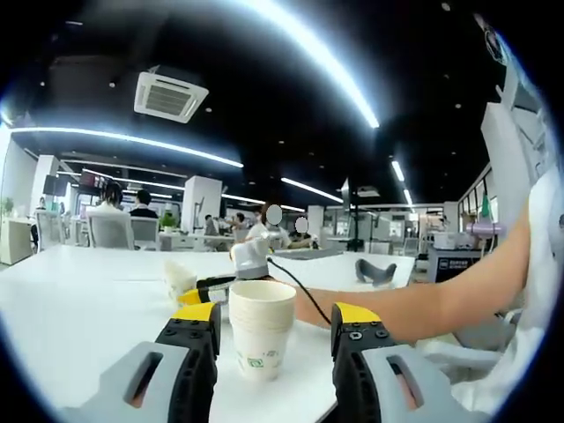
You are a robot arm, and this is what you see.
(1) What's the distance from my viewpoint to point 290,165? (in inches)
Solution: It's roughly 167.7 inches from the lens.
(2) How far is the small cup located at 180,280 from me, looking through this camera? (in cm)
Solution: It's 30.9 centimeters away.
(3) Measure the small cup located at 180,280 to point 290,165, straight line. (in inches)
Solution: Approximately 166.1 inches.
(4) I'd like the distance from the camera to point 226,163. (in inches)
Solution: 166.8 inches or so.
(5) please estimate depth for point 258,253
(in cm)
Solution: Close to 36.6 centimeters.
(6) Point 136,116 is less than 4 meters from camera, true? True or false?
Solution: true
